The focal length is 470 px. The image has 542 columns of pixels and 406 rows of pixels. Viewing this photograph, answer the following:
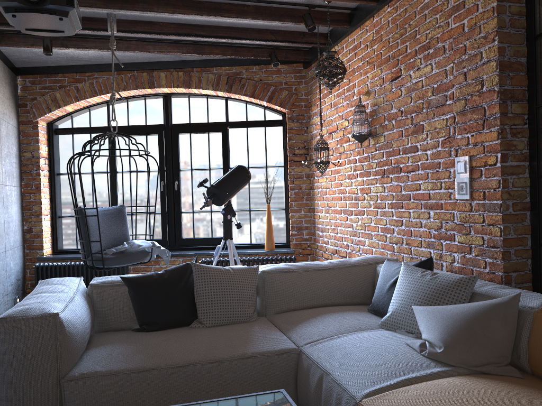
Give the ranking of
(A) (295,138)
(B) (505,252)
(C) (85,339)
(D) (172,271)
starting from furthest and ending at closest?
(A) (295,138) → (D) (172,271) → (B) (505,252) → (C) (85,339)

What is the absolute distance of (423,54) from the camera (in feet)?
10.5

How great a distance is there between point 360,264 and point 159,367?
5.30ft

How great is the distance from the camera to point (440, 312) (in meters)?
2.12

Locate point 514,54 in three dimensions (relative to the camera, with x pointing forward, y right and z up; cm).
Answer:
(255, 133, 82)

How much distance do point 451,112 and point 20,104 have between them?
4817 millimetres

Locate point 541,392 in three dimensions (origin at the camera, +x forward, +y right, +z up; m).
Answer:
(1.66, 0.96, -0.66)

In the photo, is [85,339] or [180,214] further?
[180,214]

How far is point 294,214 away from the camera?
17.7ft

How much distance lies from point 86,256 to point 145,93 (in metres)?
2.44

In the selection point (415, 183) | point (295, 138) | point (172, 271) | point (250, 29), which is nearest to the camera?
point (172, 271)

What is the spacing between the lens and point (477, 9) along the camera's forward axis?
2.66 m

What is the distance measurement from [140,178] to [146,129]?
124 feet

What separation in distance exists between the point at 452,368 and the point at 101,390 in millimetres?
1504

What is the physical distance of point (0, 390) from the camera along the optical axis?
6.53 feet

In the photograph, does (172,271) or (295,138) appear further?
(295,138)

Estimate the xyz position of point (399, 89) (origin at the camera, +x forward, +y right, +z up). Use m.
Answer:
(3.48, 0.95, 0.87)

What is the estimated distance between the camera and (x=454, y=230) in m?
2.92

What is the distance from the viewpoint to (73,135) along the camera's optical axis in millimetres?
5740

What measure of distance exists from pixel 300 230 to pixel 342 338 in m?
3.05

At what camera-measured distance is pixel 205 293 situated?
269 cm

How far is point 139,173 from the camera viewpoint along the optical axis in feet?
138
